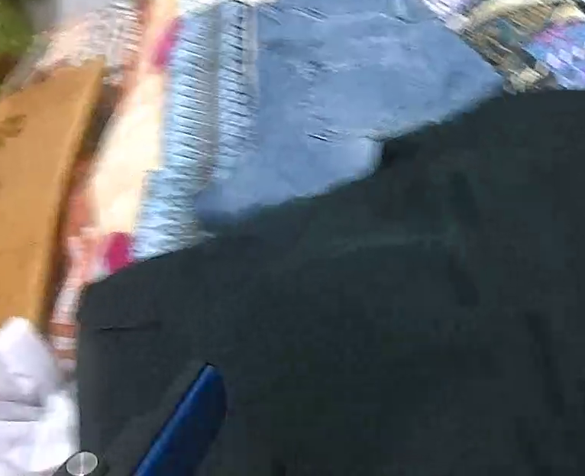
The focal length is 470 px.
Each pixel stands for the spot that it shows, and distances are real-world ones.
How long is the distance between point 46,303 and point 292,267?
304mm

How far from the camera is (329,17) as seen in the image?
0.468 meters

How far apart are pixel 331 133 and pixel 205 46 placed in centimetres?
20.9

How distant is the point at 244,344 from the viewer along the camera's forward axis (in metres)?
0.208

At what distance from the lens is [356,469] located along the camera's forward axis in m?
0.141

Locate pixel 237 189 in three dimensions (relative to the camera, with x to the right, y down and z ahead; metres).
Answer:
(-0.043, -0.037, 0.359)

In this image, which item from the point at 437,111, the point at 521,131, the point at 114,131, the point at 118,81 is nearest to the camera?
the point at 521,131

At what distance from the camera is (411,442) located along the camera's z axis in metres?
0.136

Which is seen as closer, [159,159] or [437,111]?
[437,111]

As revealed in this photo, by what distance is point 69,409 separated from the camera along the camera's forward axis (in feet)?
1.131

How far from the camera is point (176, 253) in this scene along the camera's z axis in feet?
0.947

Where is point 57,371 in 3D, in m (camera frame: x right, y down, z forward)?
(-0.214, 0.114, 0.369)

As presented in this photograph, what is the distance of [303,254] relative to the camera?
22.7 cm

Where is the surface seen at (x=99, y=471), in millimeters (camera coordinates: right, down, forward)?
(-38, 41, 73)

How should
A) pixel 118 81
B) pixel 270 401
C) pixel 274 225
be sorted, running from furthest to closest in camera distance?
pixel 118 81 > pixel 274 225 > pixel 270 401

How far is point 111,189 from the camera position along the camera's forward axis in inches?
15.35

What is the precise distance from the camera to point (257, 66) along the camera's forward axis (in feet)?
1.469

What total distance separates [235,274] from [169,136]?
22.3 centimetres

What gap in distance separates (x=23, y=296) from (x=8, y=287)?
0.029 m

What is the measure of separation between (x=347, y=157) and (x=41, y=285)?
1.006 ft

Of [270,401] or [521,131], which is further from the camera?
[521,131]

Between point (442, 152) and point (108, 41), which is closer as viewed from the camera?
point (442, 152)

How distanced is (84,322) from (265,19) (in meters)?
0.364
